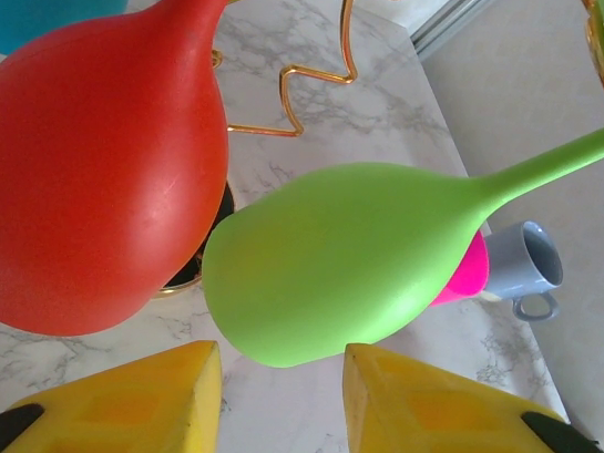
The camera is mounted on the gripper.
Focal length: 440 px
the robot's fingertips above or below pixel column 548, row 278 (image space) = Below.
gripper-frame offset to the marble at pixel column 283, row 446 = Left 1mm, down 246mm, forward 144mm.
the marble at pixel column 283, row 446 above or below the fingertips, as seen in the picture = Below.
